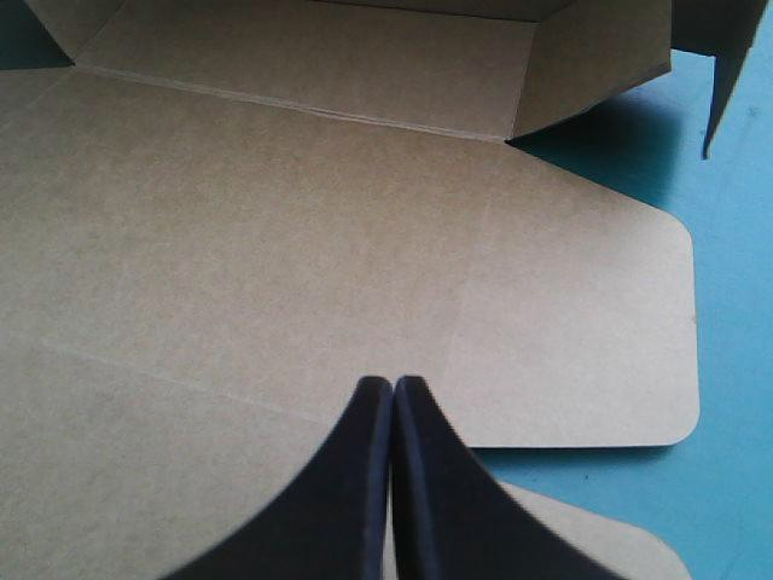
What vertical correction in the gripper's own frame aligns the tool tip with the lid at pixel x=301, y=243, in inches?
down: 0.8
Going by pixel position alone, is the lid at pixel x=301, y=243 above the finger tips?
yes
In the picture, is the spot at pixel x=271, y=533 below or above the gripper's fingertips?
below
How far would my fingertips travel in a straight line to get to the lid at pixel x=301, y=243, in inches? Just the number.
7.0
